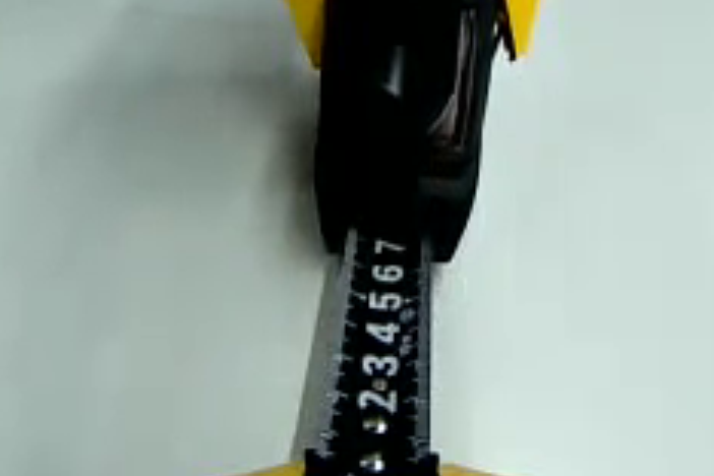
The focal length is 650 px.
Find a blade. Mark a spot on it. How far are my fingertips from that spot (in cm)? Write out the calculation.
Where the fingertips would meet: pixel (400, 459), depth ≈ 12.5 cm
Blade: pixel (373, 447), depth ≈ 12.2 cm
Ahead = object depth - fingertip depth = 12.2 - 12.5 = -0.3 cm
Right of the fingertips ≈ -0.6 cm
Down from the fingertips ≈ -0.5 cm
Straight-line distance = √(ahead² + right² + down²) = √((-0.3)² + (-0.6)² + (-0.5)²) = 0.8 cm
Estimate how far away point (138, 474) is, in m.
0.131
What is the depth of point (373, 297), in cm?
15.5
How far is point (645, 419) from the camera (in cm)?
15.1
